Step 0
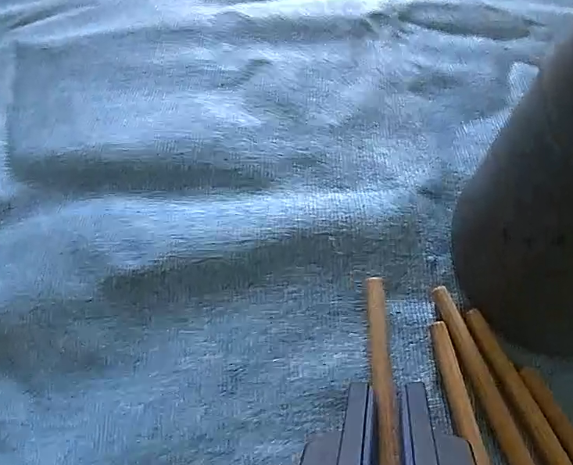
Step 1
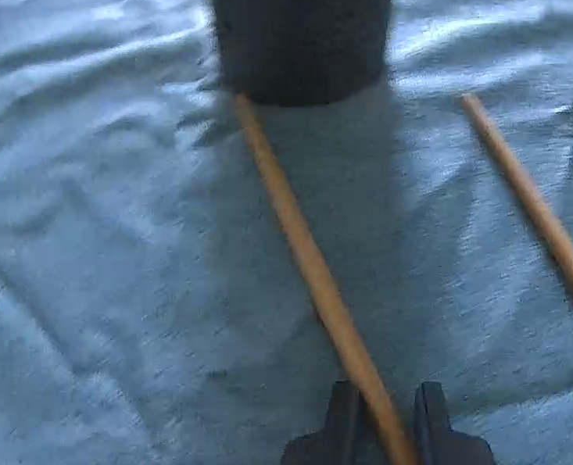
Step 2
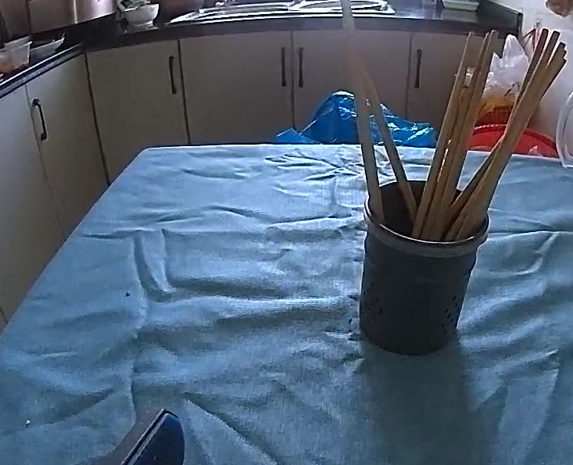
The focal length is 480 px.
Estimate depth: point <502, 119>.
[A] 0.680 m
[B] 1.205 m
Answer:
[B] 1.205 m
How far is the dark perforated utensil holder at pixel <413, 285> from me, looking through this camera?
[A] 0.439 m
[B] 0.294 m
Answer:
[B] 0.294 m
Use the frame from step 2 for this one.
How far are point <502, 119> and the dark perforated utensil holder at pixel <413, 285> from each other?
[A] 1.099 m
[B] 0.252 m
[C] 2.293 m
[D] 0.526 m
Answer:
[A] 1.099 m
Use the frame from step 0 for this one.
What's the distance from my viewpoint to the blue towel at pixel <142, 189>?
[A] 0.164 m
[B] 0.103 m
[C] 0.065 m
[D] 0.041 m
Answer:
[A] 0.164 m
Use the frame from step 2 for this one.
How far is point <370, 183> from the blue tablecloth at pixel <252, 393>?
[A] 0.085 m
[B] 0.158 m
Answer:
[B] 0.158 m
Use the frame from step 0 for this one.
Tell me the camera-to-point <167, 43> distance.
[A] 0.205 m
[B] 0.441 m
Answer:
[A] 0.205 m
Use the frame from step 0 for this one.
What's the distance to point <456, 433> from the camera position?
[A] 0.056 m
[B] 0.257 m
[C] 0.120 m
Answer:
[C] 0.120 m
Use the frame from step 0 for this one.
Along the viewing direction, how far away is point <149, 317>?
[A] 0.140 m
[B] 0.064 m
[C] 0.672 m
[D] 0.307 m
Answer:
[A] 0.140 m
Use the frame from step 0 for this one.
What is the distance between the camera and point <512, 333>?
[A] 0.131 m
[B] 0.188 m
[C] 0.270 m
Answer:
[A] 0.131 m
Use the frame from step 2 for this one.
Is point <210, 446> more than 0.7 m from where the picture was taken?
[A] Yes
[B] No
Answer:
[B] No
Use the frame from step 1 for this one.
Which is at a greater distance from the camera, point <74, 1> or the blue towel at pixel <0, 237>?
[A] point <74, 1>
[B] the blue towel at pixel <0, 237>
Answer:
[A] point <74, 1>
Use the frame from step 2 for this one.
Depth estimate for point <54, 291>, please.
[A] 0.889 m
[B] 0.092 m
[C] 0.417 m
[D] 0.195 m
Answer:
[C] 0.417 m
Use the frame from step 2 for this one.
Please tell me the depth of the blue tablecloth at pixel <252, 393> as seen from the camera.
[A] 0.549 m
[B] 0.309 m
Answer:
[B] 0.309 m
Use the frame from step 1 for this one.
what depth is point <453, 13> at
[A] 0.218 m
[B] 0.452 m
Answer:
[A] 0.218 m
